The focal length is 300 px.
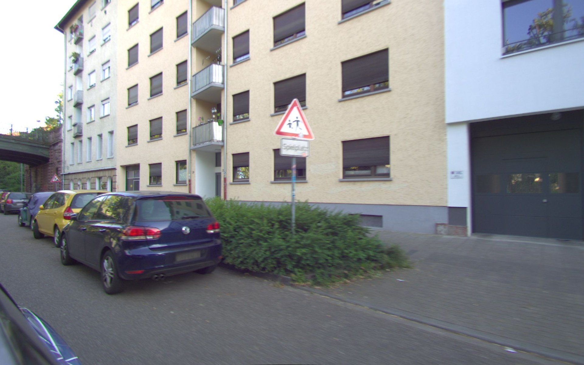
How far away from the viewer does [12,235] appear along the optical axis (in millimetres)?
10511

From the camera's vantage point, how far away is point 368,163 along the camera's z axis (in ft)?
32.6

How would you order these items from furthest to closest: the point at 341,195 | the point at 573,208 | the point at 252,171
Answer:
the point at 252,171 > the point at 341,195 > the point at 573,208

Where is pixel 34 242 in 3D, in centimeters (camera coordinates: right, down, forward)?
(-739, 175, 888)

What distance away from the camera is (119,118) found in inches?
875

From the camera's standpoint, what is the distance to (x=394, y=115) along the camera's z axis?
9331 mm

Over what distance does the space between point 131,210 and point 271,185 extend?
27.3ft

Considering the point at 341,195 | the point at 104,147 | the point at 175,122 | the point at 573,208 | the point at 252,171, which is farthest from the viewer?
the point at 104,147

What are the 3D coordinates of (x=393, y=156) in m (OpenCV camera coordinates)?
(3.25, -0.74, 9.31)

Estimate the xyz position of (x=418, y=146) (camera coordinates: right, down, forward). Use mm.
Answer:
(3820, -998, 8885)

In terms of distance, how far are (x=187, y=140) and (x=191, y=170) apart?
1.64 metres

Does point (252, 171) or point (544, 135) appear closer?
point (544, 135)

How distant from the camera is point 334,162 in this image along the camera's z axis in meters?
10.6

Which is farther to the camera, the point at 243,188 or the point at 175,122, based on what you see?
the point at 175,122

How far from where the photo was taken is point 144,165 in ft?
64.2

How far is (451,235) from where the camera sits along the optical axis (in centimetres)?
821

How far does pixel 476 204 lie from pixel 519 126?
7.45 ft

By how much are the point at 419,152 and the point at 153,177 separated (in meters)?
16.8

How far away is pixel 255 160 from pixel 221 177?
2332mm

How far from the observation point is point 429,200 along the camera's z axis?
865cm

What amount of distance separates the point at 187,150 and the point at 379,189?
1096 cm

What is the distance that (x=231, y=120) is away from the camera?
561 inches
